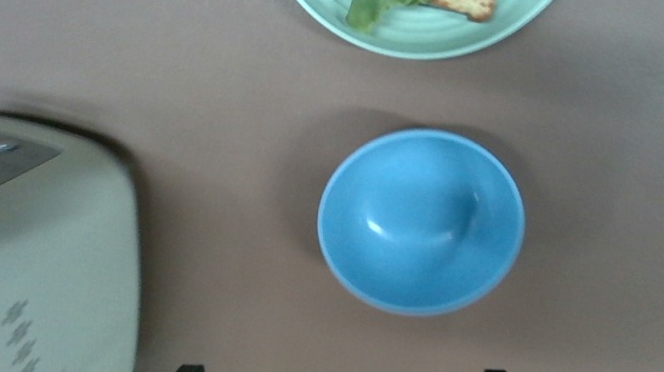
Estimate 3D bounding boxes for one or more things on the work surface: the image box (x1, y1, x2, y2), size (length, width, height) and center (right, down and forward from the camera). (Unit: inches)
1. blue bowl: [318, 130, 524, 316], [5.2, 5.0, 2.0], [2.5, 0.9, 13.2] in

